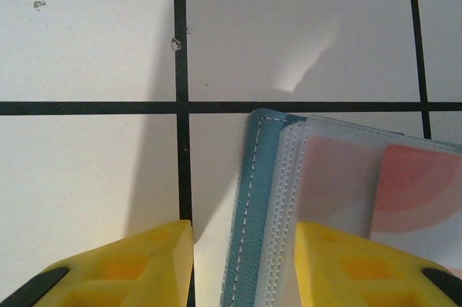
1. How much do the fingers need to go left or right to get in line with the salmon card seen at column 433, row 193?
right by 2.8 inches
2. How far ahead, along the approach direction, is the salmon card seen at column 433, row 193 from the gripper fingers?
0.9 inches
